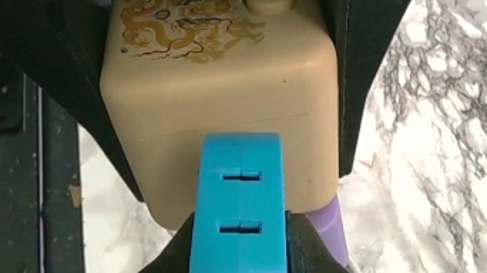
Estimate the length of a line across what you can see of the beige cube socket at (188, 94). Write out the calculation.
Real size ≈ 5.4 cm
Edges: (107, 105), (336, 76)
Size in pixels = √((336 − 107)² + (105 − 76)²) = 231 px
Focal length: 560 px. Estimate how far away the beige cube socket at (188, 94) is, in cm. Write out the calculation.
Distance = focal length × real size / size in pixels = 560 × 5.4 / 231 = 13.1 cm
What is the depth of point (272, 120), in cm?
13.6
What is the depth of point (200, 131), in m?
0.136
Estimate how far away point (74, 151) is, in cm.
47.8
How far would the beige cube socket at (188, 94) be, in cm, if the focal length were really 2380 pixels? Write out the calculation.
Distance = focal length × real size / size in pixels = 2380 × 5.4 / 231 = 55.6 cm
